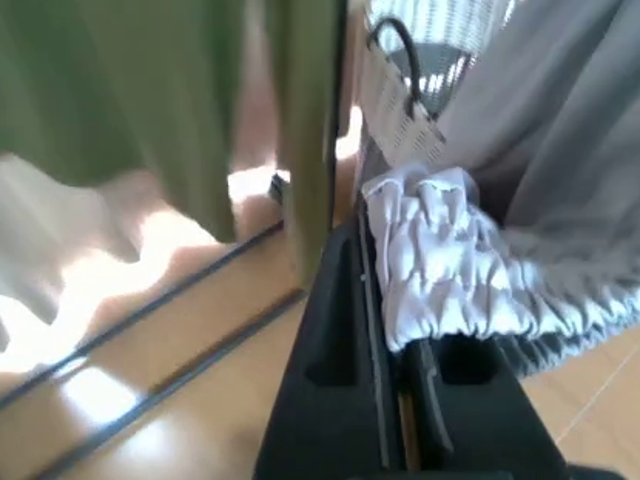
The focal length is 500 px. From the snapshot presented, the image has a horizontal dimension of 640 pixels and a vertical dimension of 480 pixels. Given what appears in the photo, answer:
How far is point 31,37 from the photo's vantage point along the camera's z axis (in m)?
0.456

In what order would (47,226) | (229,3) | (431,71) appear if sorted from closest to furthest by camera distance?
(229,3) → (47,226) → (431,71)

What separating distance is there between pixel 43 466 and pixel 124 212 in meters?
0.435

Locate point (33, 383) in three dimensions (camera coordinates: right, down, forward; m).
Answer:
(-0.499, 0.250, 0.886)

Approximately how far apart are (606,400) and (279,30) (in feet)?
2.843

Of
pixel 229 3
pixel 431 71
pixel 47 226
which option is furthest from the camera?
pixel 431 71

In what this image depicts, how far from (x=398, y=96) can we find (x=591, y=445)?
26.77 inches

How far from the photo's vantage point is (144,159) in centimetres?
58.8

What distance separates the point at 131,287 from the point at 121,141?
0.469 meters

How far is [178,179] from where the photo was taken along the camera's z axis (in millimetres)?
572

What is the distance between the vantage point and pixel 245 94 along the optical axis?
0.484m

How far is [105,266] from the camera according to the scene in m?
0.957

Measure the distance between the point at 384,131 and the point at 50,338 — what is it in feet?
2.292

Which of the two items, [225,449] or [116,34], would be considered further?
[225,449]

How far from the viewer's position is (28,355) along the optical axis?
0.910 m

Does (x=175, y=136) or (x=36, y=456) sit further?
(x=36, y=456)

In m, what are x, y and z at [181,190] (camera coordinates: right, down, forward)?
(-0.159, -0.057, 0.586)

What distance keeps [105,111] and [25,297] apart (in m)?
0.472

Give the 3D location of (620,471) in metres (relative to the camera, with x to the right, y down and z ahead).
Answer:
(0.511, 0.393, 0.818)

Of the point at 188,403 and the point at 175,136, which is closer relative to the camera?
the point at 175,136

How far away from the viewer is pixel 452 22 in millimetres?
950

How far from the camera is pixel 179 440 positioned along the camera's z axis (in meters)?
0.843

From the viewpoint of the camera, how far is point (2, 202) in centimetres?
73.3
